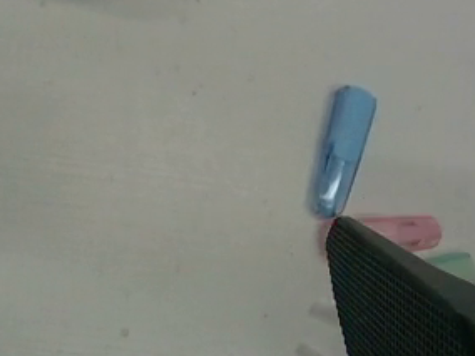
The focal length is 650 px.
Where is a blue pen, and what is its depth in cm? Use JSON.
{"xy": [353, 104], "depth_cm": 41.0}
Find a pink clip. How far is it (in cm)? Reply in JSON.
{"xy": [415, 233], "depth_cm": 41.4}
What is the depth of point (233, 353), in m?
0.379
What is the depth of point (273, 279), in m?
0.392
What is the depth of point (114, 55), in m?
0.379
